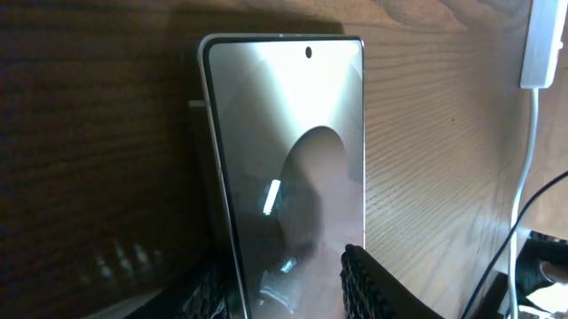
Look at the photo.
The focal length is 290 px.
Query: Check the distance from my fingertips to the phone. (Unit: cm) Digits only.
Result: 5.9
